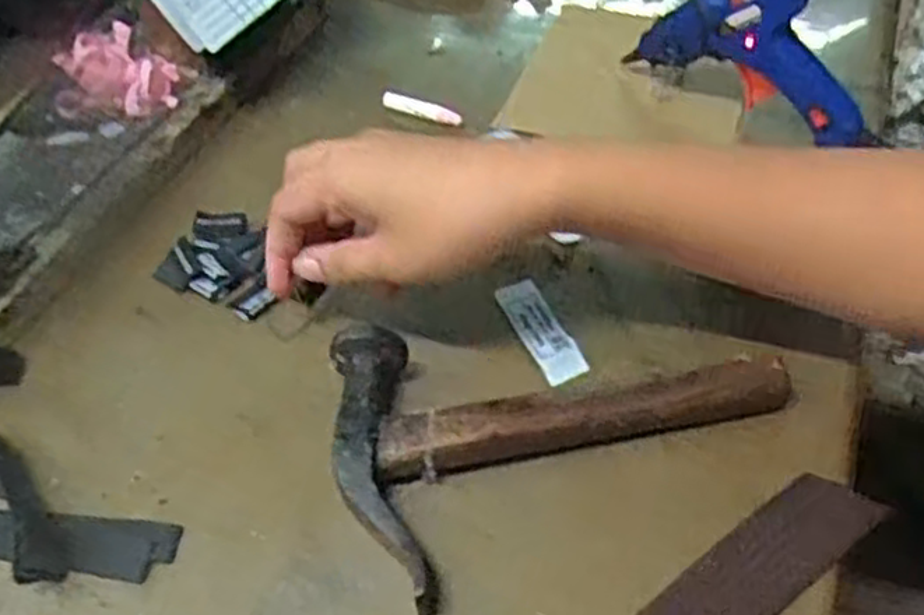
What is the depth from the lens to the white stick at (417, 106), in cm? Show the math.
Opposite edges: (381, 98), (463, 121)
True size parallel to the image plane ≈ 4.8 cm
Apparent size = √((463 − 381)² + (121 − 98)²) = 85 px
Focal length ≈ 920 px
Distance from the camera = focal length × true size / apparent size = 920 × 4.8 / 85 = 52.0 cm
